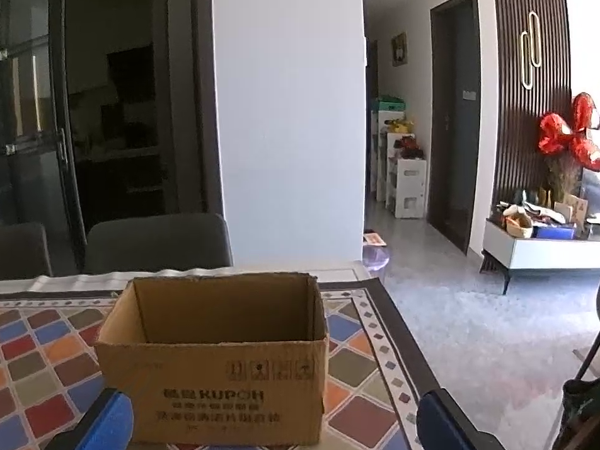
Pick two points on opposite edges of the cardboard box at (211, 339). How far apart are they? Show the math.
Physical size ≈ 20.2 cm
Edge pixels: (211, 276), (211, 444)
Size in pixels = 444 - 276 = 168 px
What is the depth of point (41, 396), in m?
0.481
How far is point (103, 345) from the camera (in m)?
0.350
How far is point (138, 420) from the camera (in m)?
0.396
